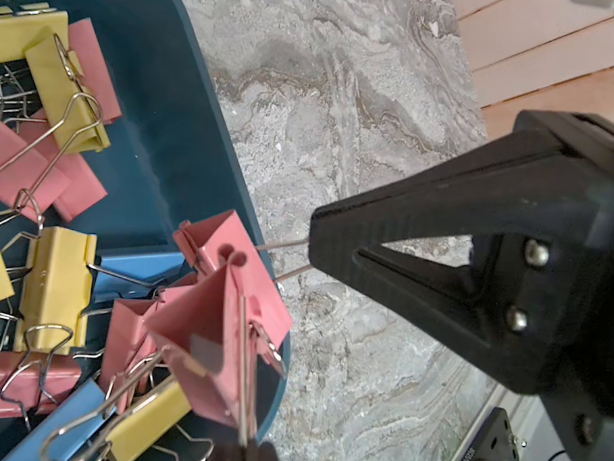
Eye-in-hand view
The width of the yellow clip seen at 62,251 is 3.0 cm.
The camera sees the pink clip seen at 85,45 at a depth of 23.6 cm.
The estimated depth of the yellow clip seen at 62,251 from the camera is 20.8 cm.
